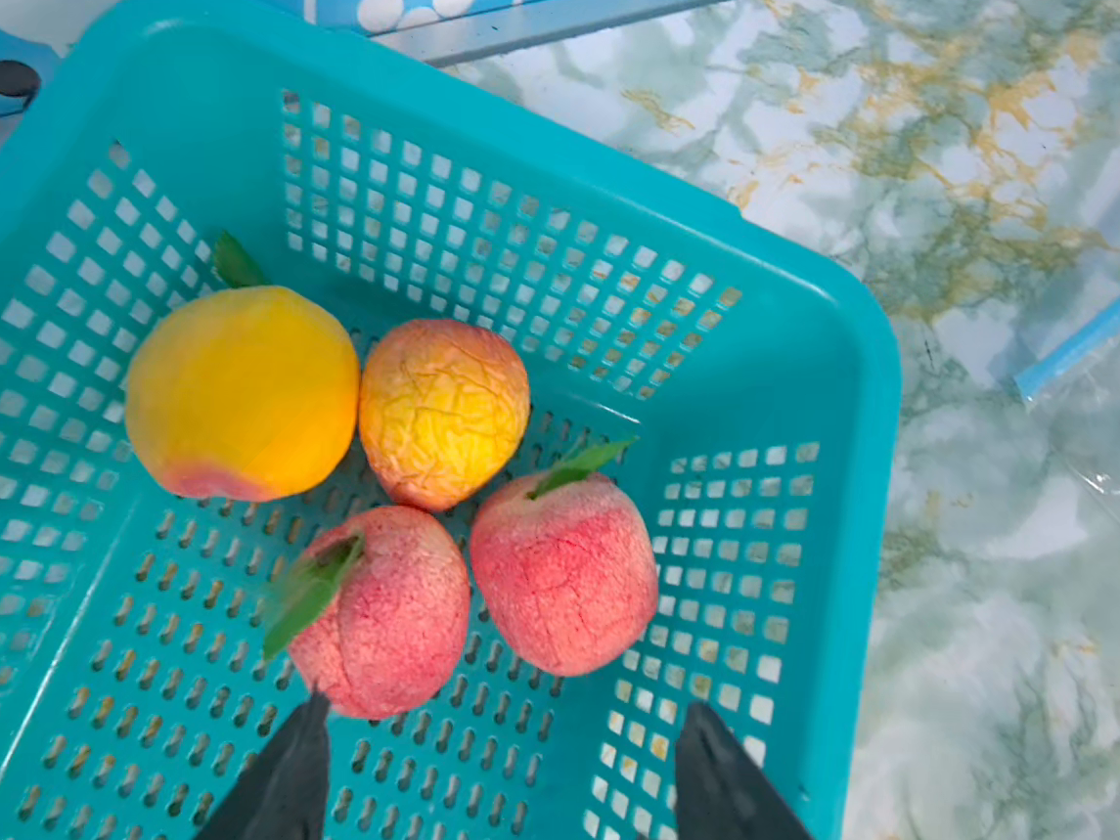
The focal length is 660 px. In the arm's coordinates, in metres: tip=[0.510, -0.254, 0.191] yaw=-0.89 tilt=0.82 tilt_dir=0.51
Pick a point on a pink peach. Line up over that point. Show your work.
Pink peach: at (380, 614)
Where the gripper would land: (421, 670)
Offset right in the image ≈ -0.014 m
Offset up in the image ≈ 0.016 m
Image right, in the arm's axes = (cos(yaw), sin(yaw)) = (cos(-0.89), sin(-0.89)) = (0.629, -0.777)
Image up, in the arm's axes = (-sin(yaw), cos(yaw)) = (0.777, 0.629)
Move = offset right × image right + offset up × image up = -0.014 × (0.629, -0.777) + 0.016 × (0.777, 0.629) = (0.004, 0.021) m
Target = tip + move = (0.510, -0.254) + (0.004, 0.021) = (0.514, -0.233) m
Distance to move = √(0.004² + 0.021²) = 0.021 m
Already lined up (within 0.02 m)? 0.021 ≥ 0.02, so no
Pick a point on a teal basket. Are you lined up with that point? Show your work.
Teal basket: at (172, 30)
Where the gripper would land: (421, 670)
Offset right in the image ≈ -0.088 m
Offset up in the image ≈ 0.174 m
Image right, in the arm's axes = (cos(yaw), sin(yaw)) = (cos(-0.89), sin(-0.89)) = (0.629, -0.777)
Image up, in the arm's axes = (-sin(yaw), cos(yaw)) = (0.777, 0.629)
Move = offset right × image right + offset up × image up = -0.088 × (0.629, -0.777) + 0.174 × (0.777, 0.629) = (0.080, 0.178) m
Target = tip + move = (0.510, -0.254) + (0.080, 0.178) = (0.590, -0.076) m
Distance to move = √(0.080² + 0.178²) = 0.195 m
Lined up (within 0.02 m)? 0.195 ≥ 0.02, so no
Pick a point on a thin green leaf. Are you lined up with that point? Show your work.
Thin green leaf: at (309, 593)
Where the gripper would land: (421, 670)
Offset right in the image ≈ -0.036 m
Offset up in the image ≈ 0.022 m
Image right, in the arm's axes = (cos(yaw), sin(yaw)) = (cos(-0.89), sin(-0.89)) = (0.629, -0.777)
Image up, in the arm's axes = (-sin(yaw), cos(yaw)) = (0.777, 0.629)
Move = offset right × image right + offset up × image up = -0.036 × (0.629, -0.777) + 0.022 × (0.777, 0.629) = (-0.006, 0.042) m
Target = tip + move = (0.510, -0.254) + (-0.006, 0.042) = (0.504, -0.212) m
Distance to move = √((-0.006)² + 0.042²) = 0.042 m
Lined up (within 0.02 m)? 0.042 ≥ 0.02, so no
